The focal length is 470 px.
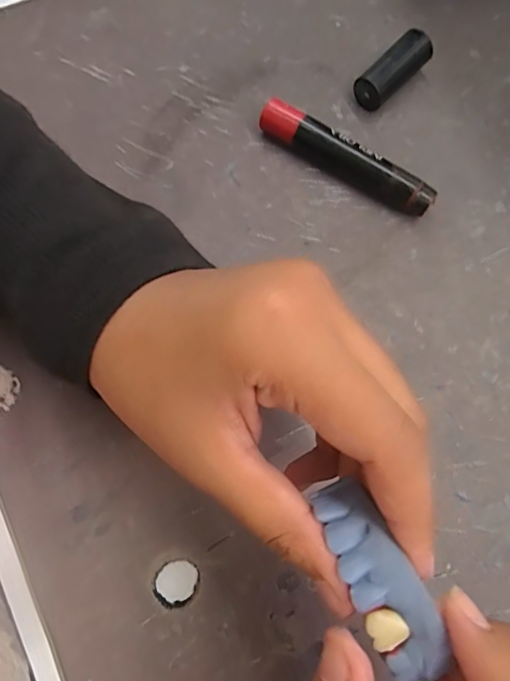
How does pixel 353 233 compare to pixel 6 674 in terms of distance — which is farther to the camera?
pixel 353 233

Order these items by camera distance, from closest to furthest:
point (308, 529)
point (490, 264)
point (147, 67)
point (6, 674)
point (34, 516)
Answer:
point (308, 529) → point (6, 674) → point (34, 516) → point (490, 264) → point (147, 67)

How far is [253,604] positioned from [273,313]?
136mm

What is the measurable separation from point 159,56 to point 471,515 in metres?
0.267

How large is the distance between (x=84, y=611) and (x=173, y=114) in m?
0.232

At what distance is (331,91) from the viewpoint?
0.241 meters

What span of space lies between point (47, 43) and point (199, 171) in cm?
11.1

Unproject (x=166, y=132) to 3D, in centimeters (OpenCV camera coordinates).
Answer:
(-4.5, -10.5, 23.6)

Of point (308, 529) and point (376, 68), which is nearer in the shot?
point (308, 529)

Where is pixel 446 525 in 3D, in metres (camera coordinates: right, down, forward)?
(0.080, 0.077, 0.194)

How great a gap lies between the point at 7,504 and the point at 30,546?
0.80 inches

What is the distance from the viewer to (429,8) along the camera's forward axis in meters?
0.255

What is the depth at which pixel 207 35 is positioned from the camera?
250mm

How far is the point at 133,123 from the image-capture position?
236 mm

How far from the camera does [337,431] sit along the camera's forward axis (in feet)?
0.365

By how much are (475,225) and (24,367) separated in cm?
22.0

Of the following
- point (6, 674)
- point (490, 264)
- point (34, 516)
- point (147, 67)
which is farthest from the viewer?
point (147, 67)

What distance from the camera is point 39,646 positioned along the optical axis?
7.58 inches

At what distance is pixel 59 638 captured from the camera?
0.607ft

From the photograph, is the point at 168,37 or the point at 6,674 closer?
the point at 6,674

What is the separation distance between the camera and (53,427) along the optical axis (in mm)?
204

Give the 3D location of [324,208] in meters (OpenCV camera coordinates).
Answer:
(0.034, -0.064, 0.226)

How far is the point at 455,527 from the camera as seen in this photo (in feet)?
0.637
